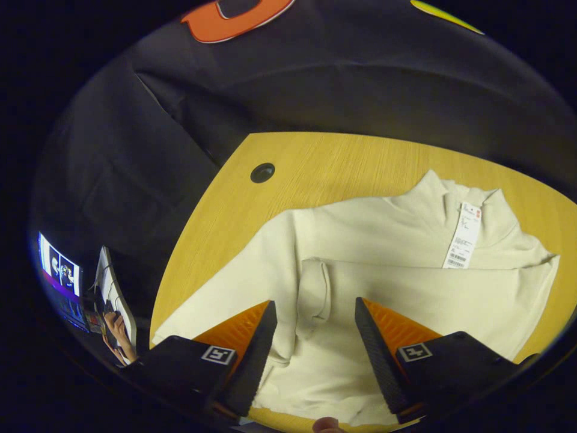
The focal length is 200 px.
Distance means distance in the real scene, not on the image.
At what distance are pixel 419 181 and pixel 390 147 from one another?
0.381 ft

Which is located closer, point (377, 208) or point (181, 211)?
point (377, 208)

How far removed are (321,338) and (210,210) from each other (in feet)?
1.154

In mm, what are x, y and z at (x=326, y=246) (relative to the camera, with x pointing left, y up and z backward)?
(-51, -48, -258)

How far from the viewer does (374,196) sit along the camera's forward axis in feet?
0.928

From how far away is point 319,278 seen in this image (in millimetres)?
234

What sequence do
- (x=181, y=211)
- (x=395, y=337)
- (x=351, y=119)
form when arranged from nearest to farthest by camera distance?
(x=395, y=337) < (x=351, y=119) < (x=181, y=211)

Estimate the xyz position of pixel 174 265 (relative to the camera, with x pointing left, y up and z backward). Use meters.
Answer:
(0.265, -0.121, -0.368)

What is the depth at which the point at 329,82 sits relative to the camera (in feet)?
0.891

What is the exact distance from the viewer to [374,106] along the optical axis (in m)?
0.286

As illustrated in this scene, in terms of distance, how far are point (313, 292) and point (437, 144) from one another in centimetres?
40.4

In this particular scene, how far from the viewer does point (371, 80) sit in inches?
9.07

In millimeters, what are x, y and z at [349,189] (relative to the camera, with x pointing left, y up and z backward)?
(-101, 53, -306)

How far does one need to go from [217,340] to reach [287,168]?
35.8 cm

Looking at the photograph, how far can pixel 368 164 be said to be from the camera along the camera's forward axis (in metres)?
0.319

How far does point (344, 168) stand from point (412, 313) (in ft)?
0.958

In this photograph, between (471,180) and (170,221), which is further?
(170,221)

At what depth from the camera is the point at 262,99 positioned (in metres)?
0.381

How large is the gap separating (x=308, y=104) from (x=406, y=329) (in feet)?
1.463

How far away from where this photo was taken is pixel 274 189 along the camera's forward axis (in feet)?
1.193

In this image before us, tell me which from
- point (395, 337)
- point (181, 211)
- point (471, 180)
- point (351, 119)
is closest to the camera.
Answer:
point (395, 337)

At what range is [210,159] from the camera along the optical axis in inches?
28.39
